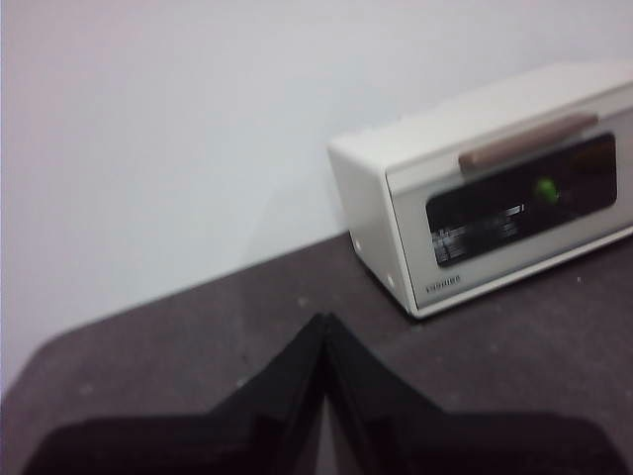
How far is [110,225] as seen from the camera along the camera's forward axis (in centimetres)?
76.2

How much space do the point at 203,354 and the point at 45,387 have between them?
0.791 feet

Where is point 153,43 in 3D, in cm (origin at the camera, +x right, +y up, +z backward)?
(-25.9, 29.7, -68.8)

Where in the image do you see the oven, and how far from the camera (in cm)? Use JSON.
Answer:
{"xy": [495, 189], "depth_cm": 46.6}

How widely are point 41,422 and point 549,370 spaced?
58.9 cm

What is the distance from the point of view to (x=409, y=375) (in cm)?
45.4

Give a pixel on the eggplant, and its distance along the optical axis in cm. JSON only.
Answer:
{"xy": [544, 189], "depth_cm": 48.3}

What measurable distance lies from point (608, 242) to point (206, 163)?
1.961 feet

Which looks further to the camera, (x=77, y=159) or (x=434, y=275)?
(x=77, y=159)

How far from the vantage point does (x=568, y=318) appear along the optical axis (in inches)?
18.31

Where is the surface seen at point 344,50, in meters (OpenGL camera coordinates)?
(0.035, 0.313, -0.754)

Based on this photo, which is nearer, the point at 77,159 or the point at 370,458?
the point at 370,458

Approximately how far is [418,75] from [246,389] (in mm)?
798

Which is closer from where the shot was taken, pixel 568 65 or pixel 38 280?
pixel 568 65

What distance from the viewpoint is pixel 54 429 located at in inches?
21.33

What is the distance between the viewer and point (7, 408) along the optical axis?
24.17 inches

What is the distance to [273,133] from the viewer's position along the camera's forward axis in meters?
0.772

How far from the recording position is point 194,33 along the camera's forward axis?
696 mm

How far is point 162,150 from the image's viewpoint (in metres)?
0.742
